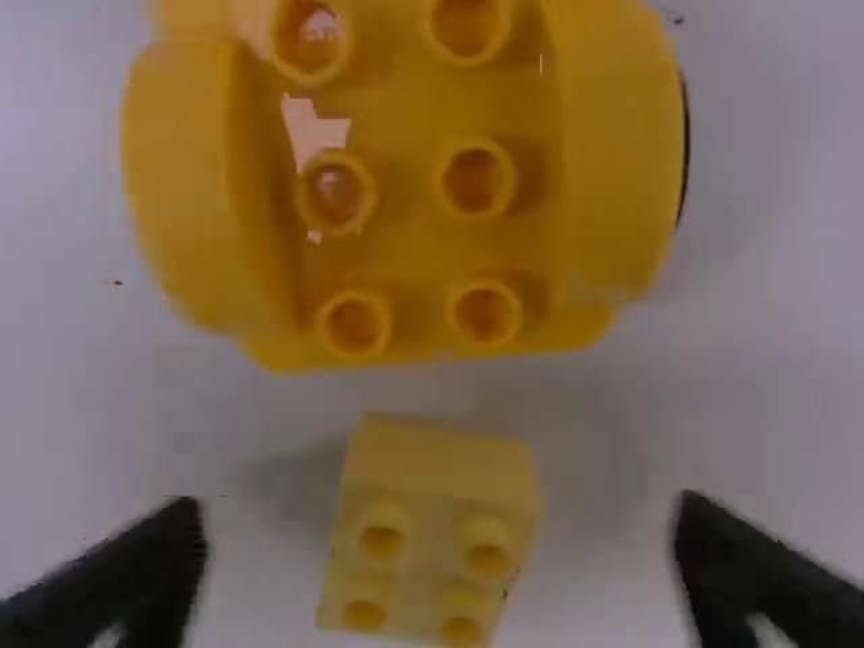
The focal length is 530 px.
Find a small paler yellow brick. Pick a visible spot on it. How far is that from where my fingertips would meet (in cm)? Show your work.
Where the fingertips would meet: pixel (437, 524), depth ≈ 9.5 cm
Small paler yellow brick: pixel (429, 527), depth ≈ 8.2 cm
Ahead = object depth - fingertip depth = 8.2 - 9.5 = -1.3 cm
Right of the fingertips ≈ -0.1 cm
Down from the fingertips ≈ -0.4 cm
Straight-line distance = √(ahead² + right² + down²) = √((-1.3)² + (-0.1)² + (-0.4)²) = 1.4 cm
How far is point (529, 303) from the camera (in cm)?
6.4
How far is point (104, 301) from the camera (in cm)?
9.0
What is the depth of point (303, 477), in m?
0.104
